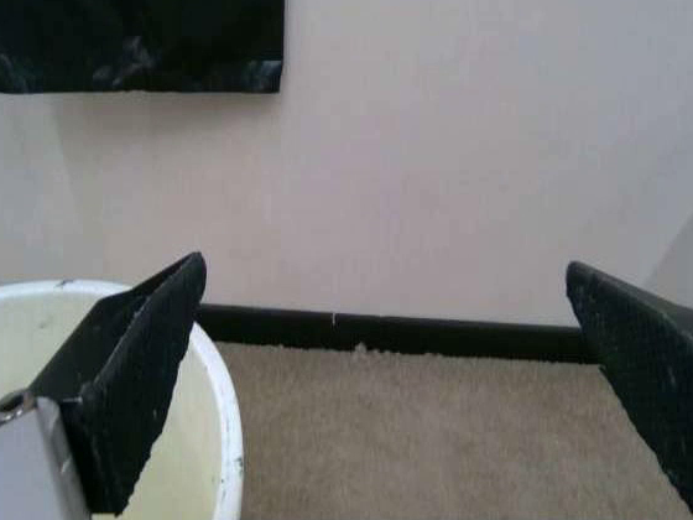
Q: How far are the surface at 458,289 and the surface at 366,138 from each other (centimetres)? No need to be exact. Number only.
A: 23
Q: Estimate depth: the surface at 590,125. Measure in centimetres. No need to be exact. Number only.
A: 53
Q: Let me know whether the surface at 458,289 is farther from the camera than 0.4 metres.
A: yes
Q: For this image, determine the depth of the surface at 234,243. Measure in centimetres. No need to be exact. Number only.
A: 59
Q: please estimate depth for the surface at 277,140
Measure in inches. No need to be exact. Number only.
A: 21
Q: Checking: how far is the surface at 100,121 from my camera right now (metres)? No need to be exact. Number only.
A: 0.52
